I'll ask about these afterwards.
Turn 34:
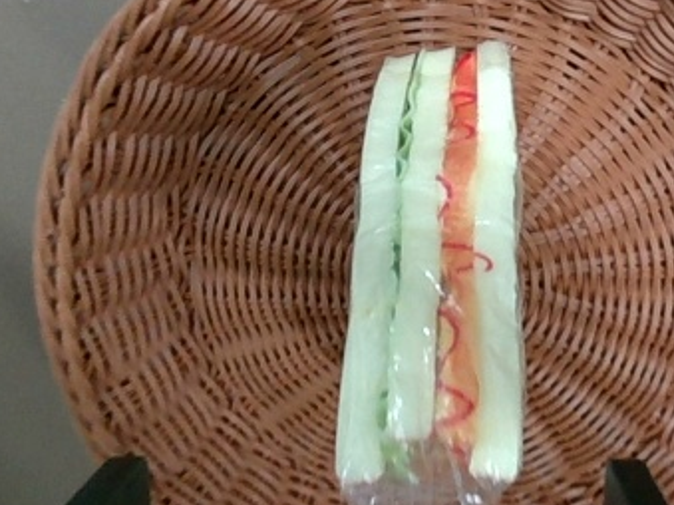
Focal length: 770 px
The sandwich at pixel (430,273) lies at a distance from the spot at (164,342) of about 5.7 inches.
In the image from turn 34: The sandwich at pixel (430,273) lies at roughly 8.8 inches from the camera.
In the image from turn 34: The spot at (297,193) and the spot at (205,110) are 1.9 inches apart.
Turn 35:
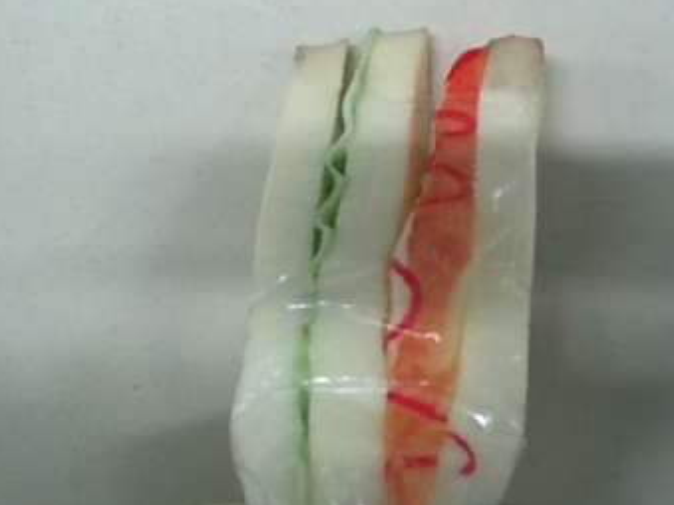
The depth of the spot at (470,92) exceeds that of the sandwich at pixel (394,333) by 1.2 inches.
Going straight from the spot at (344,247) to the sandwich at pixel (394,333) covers 0.8 inches.
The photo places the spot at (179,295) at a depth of 7.3 inches.
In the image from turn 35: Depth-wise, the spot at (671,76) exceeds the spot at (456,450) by 2.0 inches.
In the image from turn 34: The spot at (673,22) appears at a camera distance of 9.5 inches.
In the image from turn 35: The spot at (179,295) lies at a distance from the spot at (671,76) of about 4.8 inches.
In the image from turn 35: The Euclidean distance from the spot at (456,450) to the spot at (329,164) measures 2.3 inches.
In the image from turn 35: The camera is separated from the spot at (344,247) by 5.3 inches.
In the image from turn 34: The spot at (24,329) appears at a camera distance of 14.3 inches.
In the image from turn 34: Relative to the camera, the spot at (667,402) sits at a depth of 11.8 inches.
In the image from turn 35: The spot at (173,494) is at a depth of 7.9 inches.
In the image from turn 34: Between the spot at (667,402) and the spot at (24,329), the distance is 11.0 inches.
